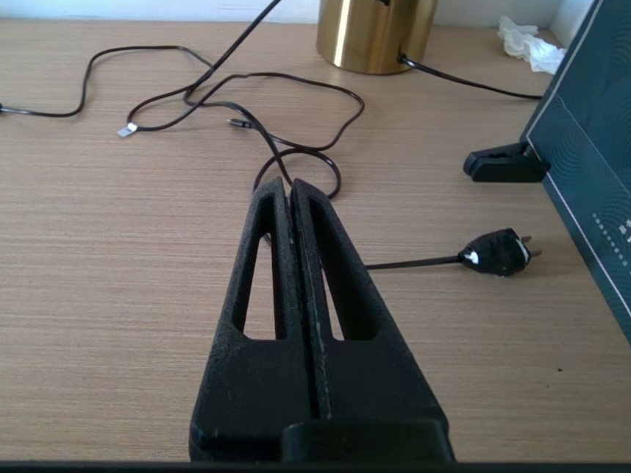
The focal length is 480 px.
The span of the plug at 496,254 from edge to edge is 1.3 inches.
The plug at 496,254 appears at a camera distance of 13.3 inches.
